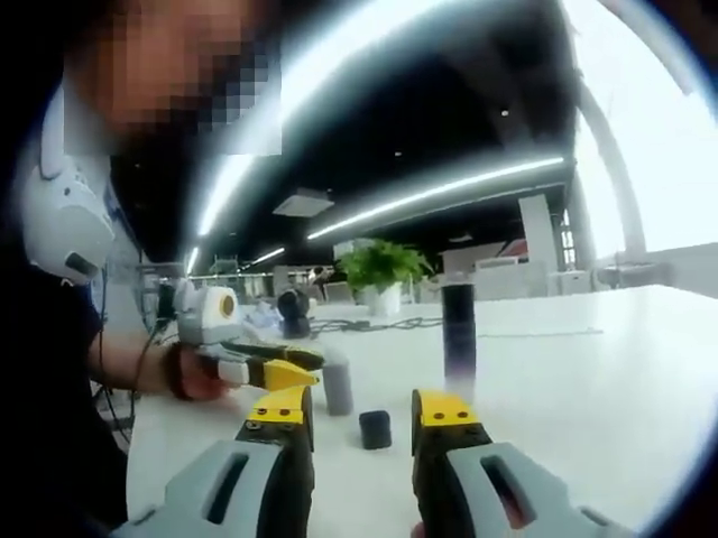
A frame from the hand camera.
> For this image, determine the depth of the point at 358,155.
306.2cm or so.
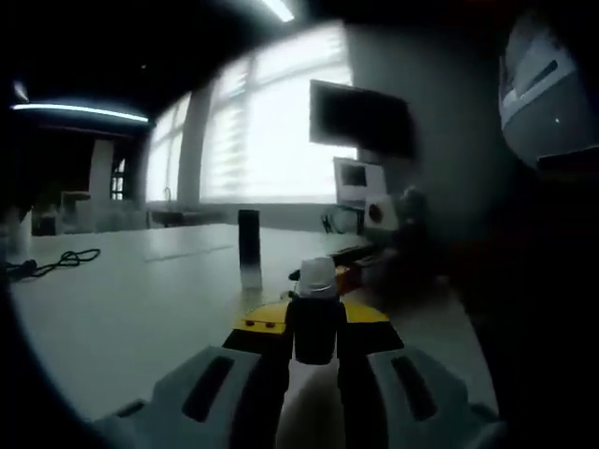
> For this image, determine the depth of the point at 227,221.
190.9cm or so.
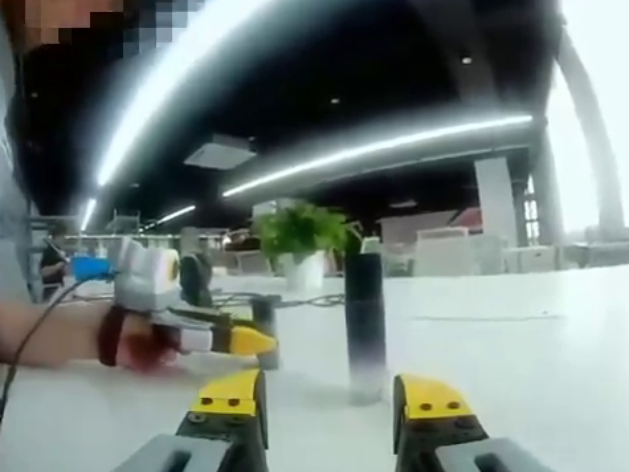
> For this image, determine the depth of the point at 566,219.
260.9cm or so.
